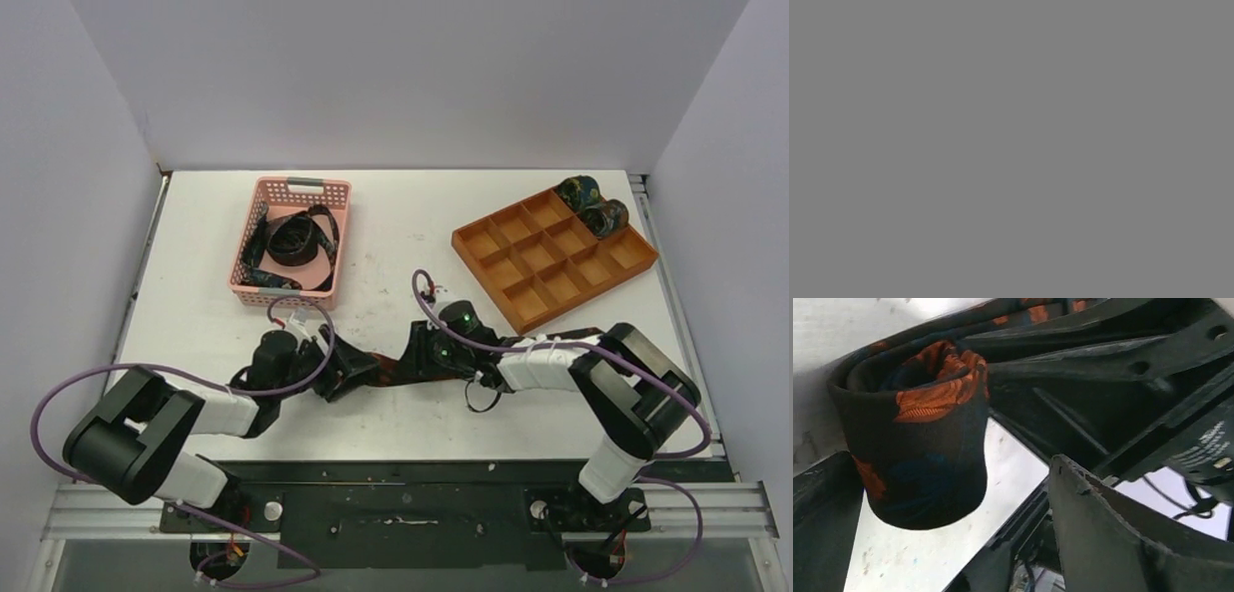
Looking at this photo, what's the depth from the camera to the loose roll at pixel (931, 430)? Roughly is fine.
Relative to the camera, the loose roll at pixel (931, 430) sits at a depth of 0.13m.
